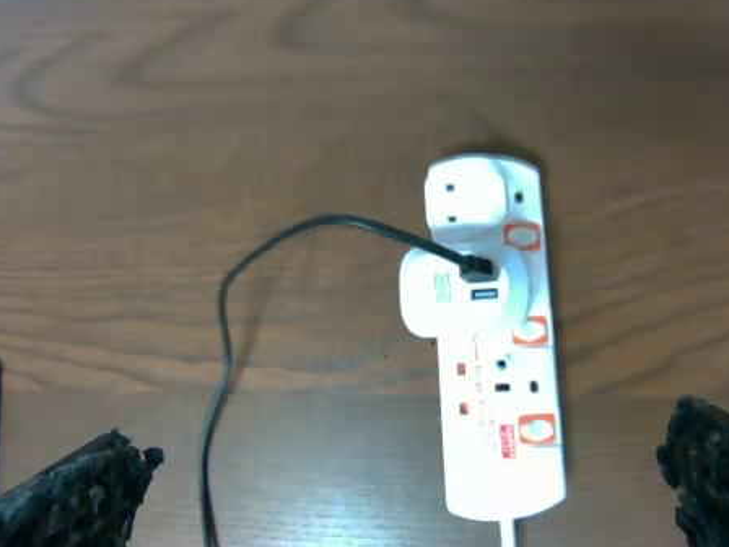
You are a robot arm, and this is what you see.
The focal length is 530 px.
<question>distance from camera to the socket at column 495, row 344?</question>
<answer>Somewhere near 301mm.</answer>
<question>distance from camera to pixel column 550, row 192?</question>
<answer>Somewhere near 332mm.</answer>
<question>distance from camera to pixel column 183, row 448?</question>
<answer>Somewhere near 372mm.</answer>
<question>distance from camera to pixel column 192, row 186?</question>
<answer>Somewhere near 397mm.</answer>
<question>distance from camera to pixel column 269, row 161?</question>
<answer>Somewhere near 383mm.</answer>
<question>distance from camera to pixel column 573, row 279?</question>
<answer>Somewhere near 322mm.</answer>
